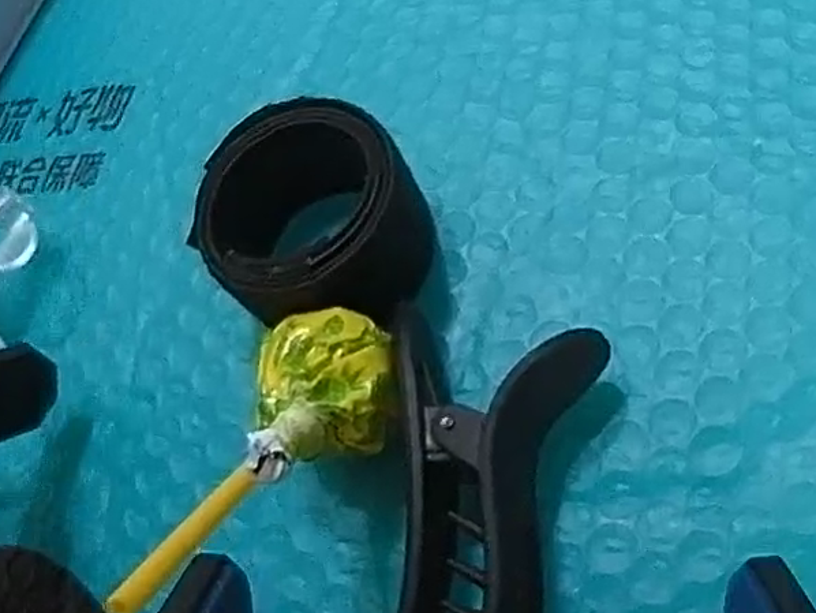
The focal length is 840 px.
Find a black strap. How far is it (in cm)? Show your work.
Pixel: (298, 152)
Edge pixels: (221, 285), (402, 158)
Apparent size = sqrt((402 - 221)^2 + (285 - 158)^2) = 221 px
Actual size: about 3.9 cm
Depth = focal length * actual size / apparent size = 840 * 3.9 / 221 = 14.8 cm
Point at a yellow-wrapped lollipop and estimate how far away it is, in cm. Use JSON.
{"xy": [328, 362], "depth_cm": 13.2}
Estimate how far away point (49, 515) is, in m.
0.162
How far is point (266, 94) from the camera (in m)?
0.191
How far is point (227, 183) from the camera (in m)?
0.152
